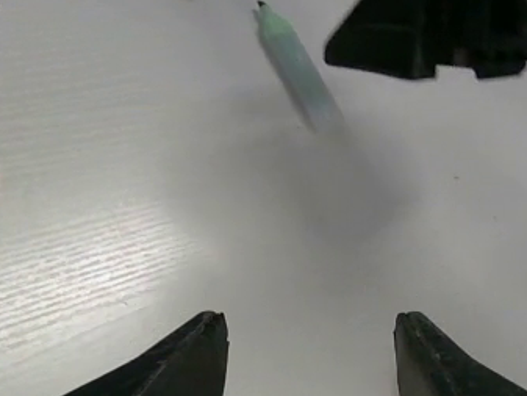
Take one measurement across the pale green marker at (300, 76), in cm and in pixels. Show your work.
Physical size ≈ 10.1 cm
Opposite edges: (258, 3), (331, 130)
Size in pixels = √((331 − 258)² + (130 − 3)²) = 146 px
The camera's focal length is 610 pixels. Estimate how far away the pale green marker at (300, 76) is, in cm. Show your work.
Distance = focal length × physical size ÷ size in pixels = 610 × 10.1 ÷ 146 = 42.2 cm
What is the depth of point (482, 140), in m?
0.51
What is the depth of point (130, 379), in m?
0.10
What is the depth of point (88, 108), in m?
0.32
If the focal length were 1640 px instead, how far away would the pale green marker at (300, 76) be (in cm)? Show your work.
Distance = focal length × physical size ÷ size in pixels = 1640 × 10.1 ÷ 146 = 113.5 cm
